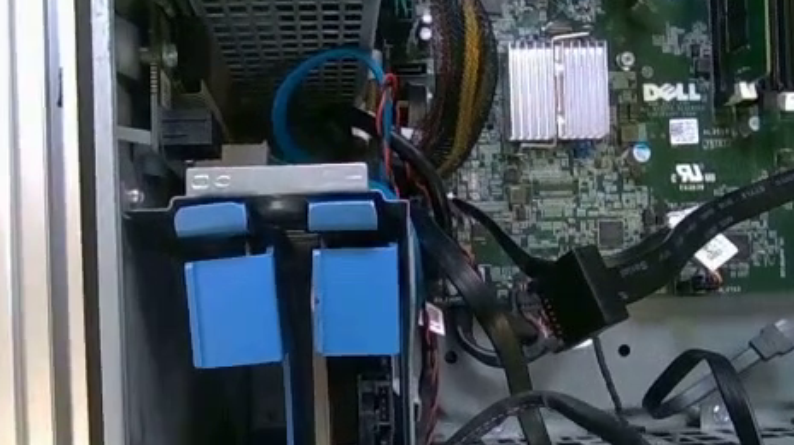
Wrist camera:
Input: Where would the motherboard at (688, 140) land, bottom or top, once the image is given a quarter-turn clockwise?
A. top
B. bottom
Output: B
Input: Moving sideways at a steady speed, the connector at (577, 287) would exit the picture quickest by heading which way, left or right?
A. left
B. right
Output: B
